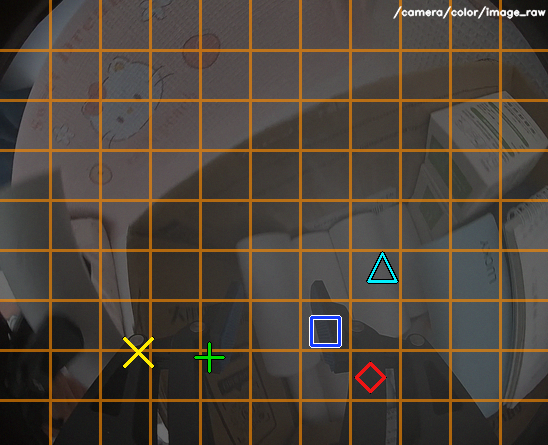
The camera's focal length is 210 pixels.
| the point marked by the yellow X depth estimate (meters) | 0.06 |
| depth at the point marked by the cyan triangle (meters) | 0.15 |
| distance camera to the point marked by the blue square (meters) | 0.08 |
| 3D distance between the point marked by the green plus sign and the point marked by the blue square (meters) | 0.05 |
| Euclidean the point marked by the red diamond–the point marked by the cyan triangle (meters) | 0.12 |
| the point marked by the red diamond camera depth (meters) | 0.05 |
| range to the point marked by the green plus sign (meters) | 0.07 |
